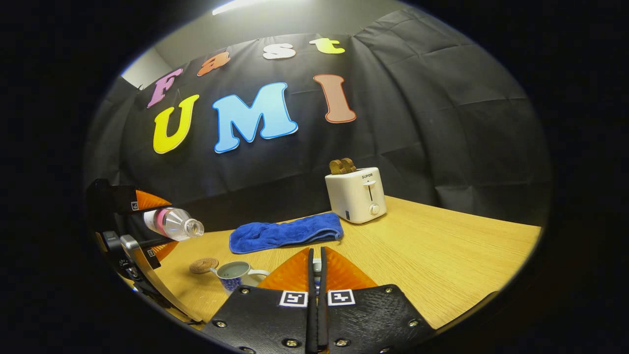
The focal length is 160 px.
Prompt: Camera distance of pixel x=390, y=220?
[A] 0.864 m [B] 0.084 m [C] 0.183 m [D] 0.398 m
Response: D

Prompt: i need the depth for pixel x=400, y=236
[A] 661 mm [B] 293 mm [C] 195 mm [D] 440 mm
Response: B

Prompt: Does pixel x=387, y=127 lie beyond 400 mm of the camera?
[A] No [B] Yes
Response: B

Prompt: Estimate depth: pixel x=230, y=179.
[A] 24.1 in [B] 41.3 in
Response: A

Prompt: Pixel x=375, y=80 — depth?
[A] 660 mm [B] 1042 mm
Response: A

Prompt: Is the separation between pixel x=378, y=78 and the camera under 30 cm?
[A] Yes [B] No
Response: B

